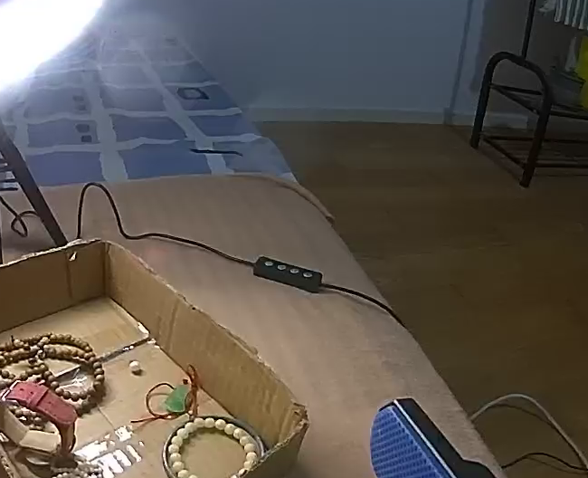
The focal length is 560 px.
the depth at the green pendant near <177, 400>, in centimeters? Looks like 39.6 centimeters.
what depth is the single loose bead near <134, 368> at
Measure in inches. The single loose bead near <134, 368> sits about 16.3 inches away.
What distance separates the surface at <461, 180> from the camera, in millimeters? Looks like 1751 millimeters.
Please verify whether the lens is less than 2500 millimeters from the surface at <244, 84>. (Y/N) Y.
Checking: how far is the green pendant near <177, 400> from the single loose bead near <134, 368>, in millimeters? Looks like 47 millimeters.
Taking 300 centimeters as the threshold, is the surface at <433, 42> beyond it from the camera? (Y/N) N.
